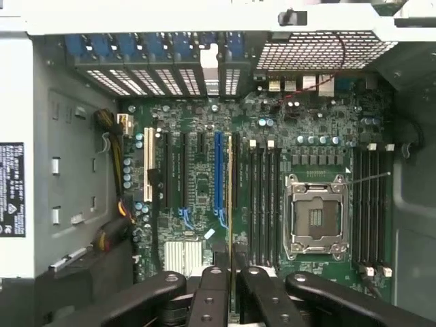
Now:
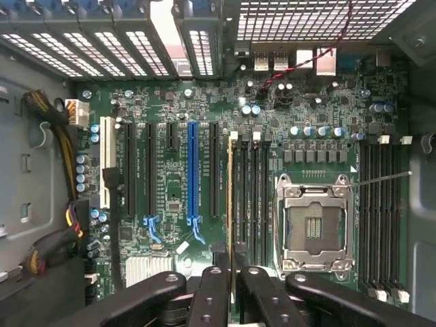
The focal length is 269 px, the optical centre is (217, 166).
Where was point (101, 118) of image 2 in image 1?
[145, 128]
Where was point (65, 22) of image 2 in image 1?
[138, 64]
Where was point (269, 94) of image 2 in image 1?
[280, 109]
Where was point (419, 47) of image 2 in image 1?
[396, 78]
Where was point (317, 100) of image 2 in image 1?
[319, 115]
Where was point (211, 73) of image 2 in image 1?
[234, 93]
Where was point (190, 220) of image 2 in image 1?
[217, 211]
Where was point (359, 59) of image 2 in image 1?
[353, 82]
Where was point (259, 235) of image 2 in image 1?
[272, 223]
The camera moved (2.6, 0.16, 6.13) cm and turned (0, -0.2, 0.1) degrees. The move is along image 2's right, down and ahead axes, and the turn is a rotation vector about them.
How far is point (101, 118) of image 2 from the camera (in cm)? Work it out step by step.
Match in image 1: (145, 128)
Lens distortion: small
With the camera's turn undone = (145, 128) rotated by (0, 0.2, -0.1) degrees = (146, 128)
Shift in x = 146 - 101 = 45 px
Pixels from centre = 146 - 217 = -71 px
Depth = (focal length · move right - pixels from centre · move ahead) / shift = (269 · 2.6 - (-71) · 6.13) / 45 = (699.4 - (-435.23)) / 45 = 1134.63 / 45 = 25.2 cm
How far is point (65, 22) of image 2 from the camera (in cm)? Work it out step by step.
Match in image 1: (138, 64)
Lens distortion: small
With the camera's turn undone = (138, 64) rotated by (0, 0.2, -0.1) degrees = (139, 64)
Shift in x = 139 - 65 = 74 px
Pixels from centre = 139 - 217 = -78 px
Depth = (focal length · move right - pixels from centre · move ahead) / shift = (269 · 2.6 - (-78) · 6.13) / 74 = (699.4 - (-478.14)) / 74 = 1177.54 / 74 = 15.9 cm
